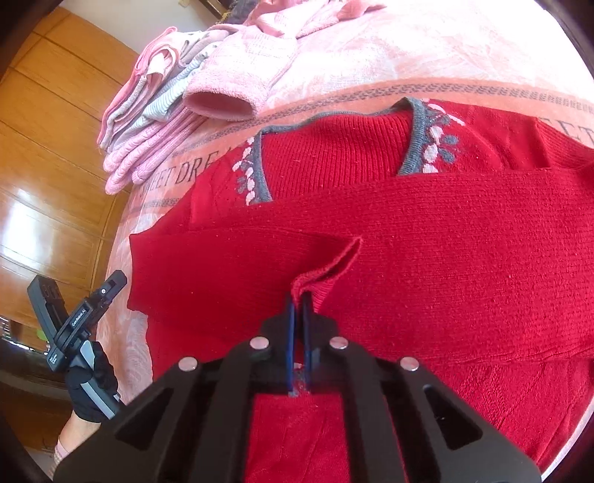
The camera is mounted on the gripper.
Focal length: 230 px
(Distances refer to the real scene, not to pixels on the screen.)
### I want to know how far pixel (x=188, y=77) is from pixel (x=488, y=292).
About 45.4 cm.

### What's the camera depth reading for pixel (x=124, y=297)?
About 32.5 cm.

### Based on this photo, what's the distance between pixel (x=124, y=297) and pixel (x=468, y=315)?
About 48.1 cm.

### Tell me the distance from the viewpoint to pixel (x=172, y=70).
About 26.4 cm.

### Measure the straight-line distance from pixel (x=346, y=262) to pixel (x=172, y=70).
About 42.4 cm.

